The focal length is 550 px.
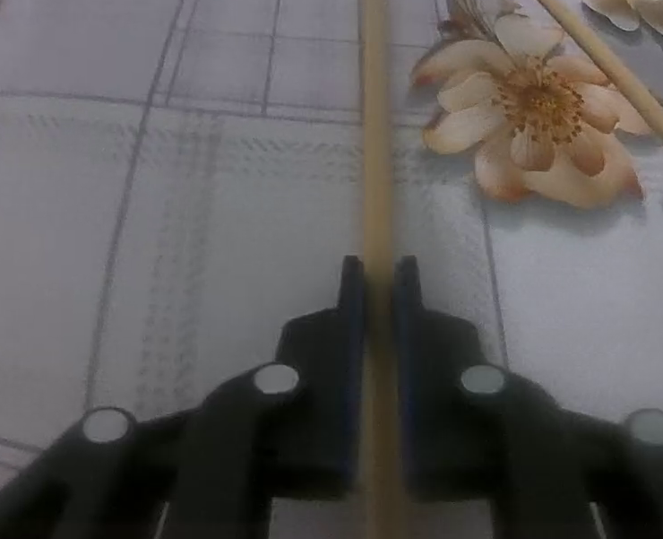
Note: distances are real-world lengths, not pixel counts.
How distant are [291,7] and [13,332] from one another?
0.136 m

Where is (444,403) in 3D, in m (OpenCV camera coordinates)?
(0.019, 0.023, 0.091)

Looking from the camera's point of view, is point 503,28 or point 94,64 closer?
point 94,64

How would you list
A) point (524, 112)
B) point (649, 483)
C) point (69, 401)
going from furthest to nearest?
point (524, 112)
point (69, 401)
point (649, 483)

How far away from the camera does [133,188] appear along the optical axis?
13.9 centimetres

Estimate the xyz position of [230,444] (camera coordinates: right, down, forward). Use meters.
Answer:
(-0.015, 0.027, 0.080)

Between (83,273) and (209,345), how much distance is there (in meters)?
0.037

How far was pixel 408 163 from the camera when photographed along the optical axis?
149 mm

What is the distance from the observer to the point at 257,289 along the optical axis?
0.131 meters

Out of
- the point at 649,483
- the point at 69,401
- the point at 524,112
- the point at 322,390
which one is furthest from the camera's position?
the point at 524,112

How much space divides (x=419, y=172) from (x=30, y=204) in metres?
0.109

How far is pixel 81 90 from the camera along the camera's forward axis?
0.151 m

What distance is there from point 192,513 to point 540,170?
131 mm

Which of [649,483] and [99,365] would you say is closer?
[649,483]

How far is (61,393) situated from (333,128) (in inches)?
4.01

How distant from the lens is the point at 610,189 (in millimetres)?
151

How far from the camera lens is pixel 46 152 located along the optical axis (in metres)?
0.141

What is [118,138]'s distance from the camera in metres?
0.145

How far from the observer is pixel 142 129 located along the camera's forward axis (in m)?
0.147

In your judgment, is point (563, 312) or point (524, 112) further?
point (524, 112)

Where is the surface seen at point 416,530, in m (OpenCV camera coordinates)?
(0.017, 0.058, 0.110)

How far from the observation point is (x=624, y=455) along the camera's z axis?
0.243 feet

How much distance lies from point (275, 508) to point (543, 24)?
0.606ft
